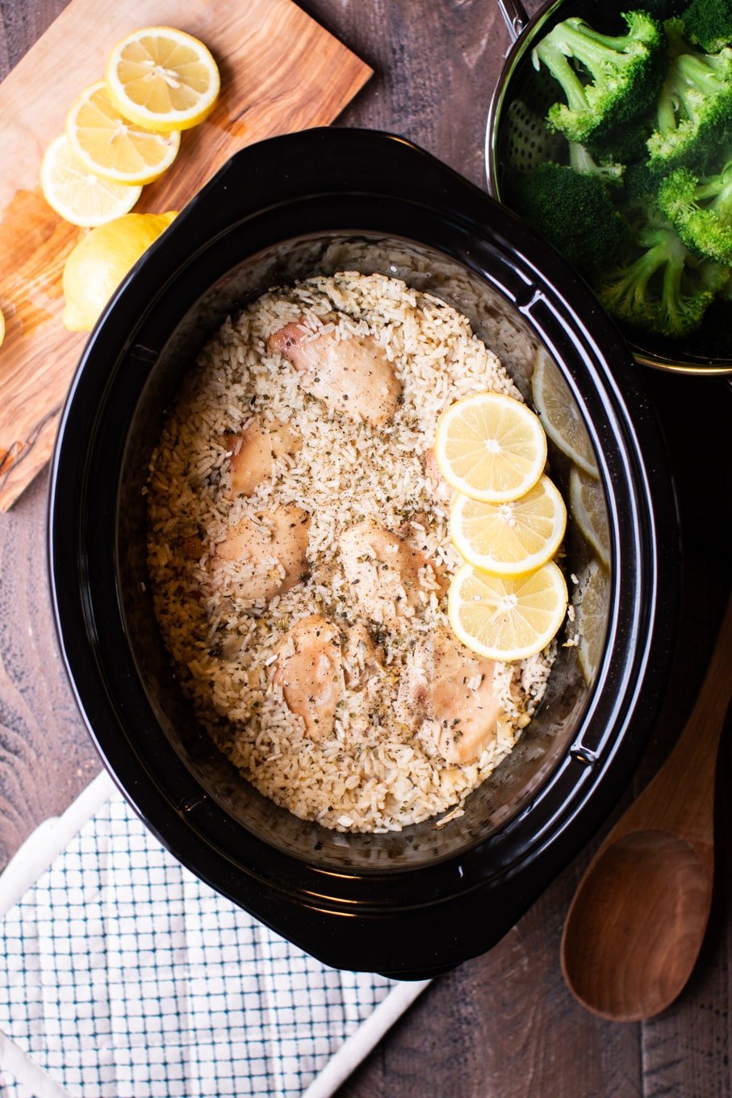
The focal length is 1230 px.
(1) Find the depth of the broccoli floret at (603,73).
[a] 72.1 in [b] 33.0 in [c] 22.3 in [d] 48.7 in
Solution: c
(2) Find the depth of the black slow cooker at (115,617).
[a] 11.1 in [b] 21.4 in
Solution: b
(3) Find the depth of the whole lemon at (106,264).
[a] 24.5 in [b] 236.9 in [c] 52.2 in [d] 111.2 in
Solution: a
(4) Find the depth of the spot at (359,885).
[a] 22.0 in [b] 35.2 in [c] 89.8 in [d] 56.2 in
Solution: a
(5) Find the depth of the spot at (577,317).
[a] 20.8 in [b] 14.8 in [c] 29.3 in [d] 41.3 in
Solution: a
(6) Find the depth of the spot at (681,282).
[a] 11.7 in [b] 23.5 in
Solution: b
